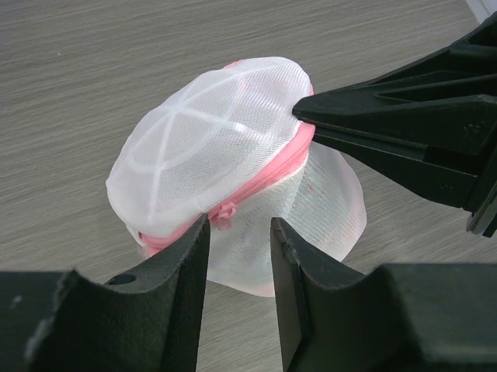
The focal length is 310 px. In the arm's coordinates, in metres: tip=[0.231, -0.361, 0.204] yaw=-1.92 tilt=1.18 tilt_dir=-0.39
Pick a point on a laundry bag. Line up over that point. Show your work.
Laundry bag: at (210, 146)
Going straight down, the gripper lands at: (239, 229)
Gap right in the image ≈ -0.017 m
Gap up in the image ≈ 0.040 m
Image right, in the arm's axes = (cos(yaw), sin(yaw)) = (cos(-1.92), sin(-1.92)) = (-0.342, -0.940)
Image up, in the arm's axes = (-sin(yaw), cos(yaw)) = (0.940, -0.342)
Move = gap right × image right + gap up × image up = -0.017 × (-0.342, -0.940) + 0.040 × (0.940, -0.342) = (0.043, 0.002) m
New position = tip + move = (0.231, -0.361) + (0.043, 0.002) = (0.274, -0.359) m
Length of the move = √(0.043² + 0.002²) = 0.043 m
Lined up to begin with (within 0.02 m)? 0.043 ≥ 0.02, so no
